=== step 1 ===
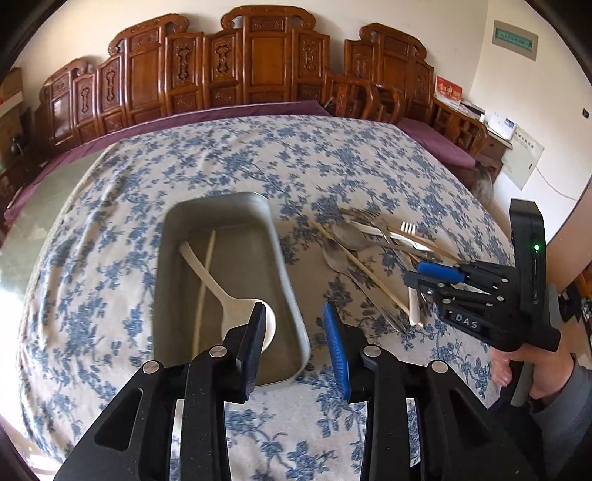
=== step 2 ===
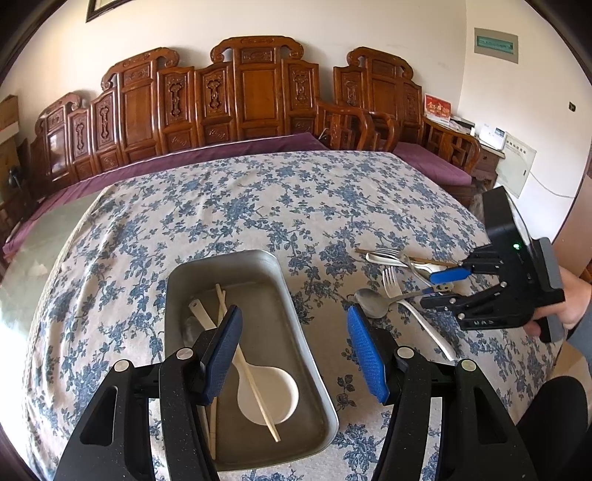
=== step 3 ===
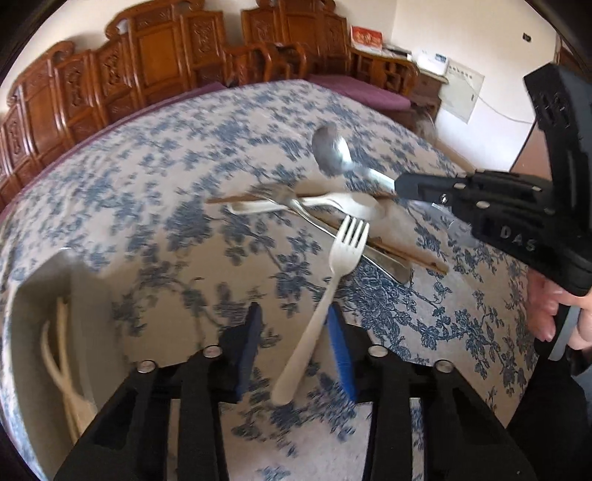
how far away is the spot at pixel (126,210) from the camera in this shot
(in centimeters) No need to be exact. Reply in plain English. Somewhere near 21 cm.
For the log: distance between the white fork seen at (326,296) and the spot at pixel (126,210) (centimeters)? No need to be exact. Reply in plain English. Straight line: 24 cm.
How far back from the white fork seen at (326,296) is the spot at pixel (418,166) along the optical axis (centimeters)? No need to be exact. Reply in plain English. Looks like 12 cm.
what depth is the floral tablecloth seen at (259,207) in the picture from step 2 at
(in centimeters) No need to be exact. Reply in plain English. Approximately 41 cm.
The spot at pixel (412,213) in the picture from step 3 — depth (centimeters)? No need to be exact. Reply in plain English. Approximately 23 cm.
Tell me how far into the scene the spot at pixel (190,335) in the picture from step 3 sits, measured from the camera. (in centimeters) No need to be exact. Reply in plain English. Depth: 14 cm.
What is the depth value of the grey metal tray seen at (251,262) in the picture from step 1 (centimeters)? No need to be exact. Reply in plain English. About 26 cm from the camera.
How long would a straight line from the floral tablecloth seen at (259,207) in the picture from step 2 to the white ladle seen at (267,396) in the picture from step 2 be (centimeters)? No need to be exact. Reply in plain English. Somewhere around 32 cm.
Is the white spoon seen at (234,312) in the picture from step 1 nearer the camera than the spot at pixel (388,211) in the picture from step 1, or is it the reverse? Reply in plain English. Should be the white spoon seen at (234,312) in the picture from step 1.
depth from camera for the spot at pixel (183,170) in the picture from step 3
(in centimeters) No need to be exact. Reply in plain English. 25 cm or so.
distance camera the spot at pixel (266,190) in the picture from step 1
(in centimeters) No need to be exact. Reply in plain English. Approximately 35 cm.
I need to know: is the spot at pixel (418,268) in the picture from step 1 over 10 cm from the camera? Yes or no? yes
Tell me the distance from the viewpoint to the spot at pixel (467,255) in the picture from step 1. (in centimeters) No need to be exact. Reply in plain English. About 30 cm.
